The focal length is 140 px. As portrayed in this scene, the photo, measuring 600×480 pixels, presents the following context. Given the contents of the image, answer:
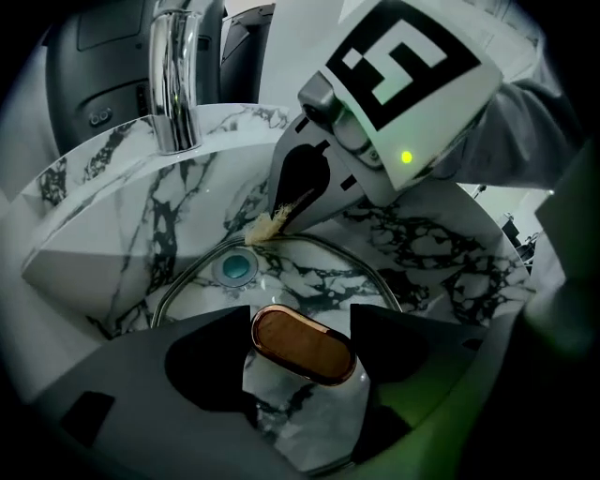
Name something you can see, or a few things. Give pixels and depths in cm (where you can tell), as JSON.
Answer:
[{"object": "marble sink", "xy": [103, 216]}, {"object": "glass pot lid", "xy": [314, 277]}, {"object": "teal drain plug", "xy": [233, 269], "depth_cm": 17.7}, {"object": "chrome faucet", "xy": [172, 74]}]

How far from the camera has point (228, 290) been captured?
0.517 ft

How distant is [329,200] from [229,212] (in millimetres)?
128

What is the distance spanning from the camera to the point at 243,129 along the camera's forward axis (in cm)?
17.9

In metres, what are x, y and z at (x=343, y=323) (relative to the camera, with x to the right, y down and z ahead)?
(0.055, 0.105, 0.154)

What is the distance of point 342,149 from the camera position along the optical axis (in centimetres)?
9.0

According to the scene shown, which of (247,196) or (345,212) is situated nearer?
(247,196)

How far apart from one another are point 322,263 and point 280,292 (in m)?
0.076

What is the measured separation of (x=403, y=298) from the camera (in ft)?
0.631

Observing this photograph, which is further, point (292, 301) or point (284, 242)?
point (284, 242)

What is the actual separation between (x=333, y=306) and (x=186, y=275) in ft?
0.650

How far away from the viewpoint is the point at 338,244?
0.785 feet

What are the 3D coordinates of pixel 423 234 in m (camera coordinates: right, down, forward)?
(0.194, -0.006, 0.179)

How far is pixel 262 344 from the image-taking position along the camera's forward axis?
73 mm

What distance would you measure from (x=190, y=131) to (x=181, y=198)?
0.221ft

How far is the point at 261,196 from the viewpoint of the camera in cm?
19.9

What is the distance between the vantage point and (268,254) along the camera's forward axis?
0.665ft

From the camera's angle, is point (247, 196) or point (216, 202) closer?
point (216, 202)
